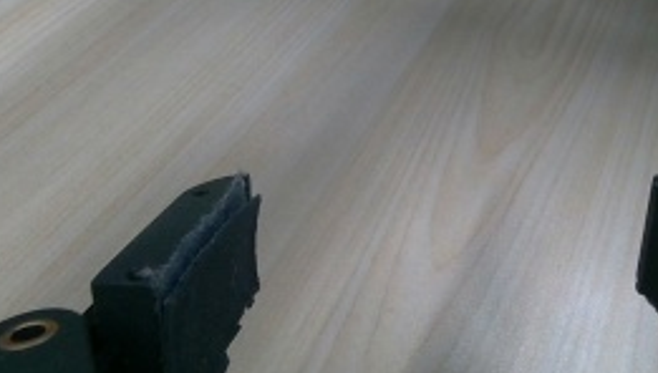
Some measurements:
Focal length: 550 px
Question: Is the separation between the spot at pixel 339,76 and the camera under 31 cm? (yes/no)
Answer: yes

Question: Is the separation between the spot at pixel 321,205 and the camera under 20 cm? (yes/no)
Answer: yes

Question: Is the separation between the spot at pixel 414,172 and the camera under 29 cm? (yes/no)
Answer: yes

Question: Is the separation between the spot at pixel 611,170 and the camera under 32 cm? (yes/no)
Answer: yes

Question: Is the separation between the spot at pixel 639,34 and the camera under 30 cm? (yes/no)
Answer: yes

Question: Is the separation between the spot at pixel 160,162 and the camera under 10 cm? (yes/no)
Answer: no

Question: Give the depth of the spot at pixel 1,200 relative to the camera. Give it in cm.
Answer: approx. 15.0 cm

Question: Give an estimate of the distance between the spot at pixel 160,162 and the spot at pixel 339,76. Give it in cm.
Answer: approx. 6.2 cm

